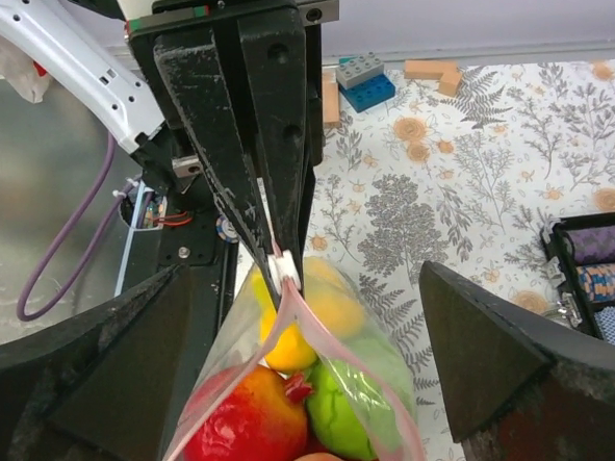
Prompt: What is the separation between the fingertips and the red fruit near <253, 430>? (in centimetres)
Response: 14.1 cm

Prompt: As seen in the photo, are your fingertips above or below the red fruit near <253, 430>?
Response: above

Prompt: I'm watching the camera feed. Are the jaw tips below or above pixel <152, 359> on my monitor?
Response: above

